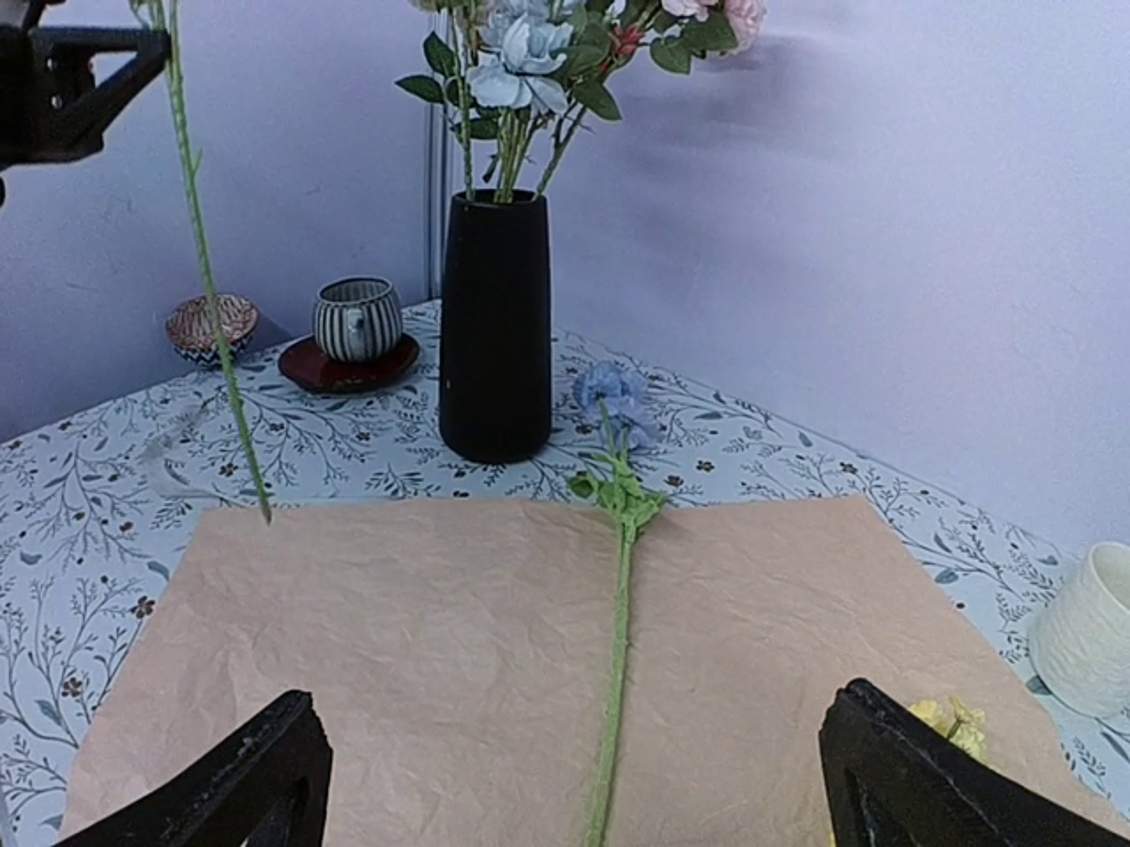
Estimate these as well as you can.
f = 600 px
Operator: One statement says the striped cup is right of the image centre; another says it is left. Which should be accepted, the second or the first?
Robot: The second.
Operator: On a centred gripper, which side is a bumper pad against the red saucer at (304, 362) least needed, right or left?
Robot: Right.
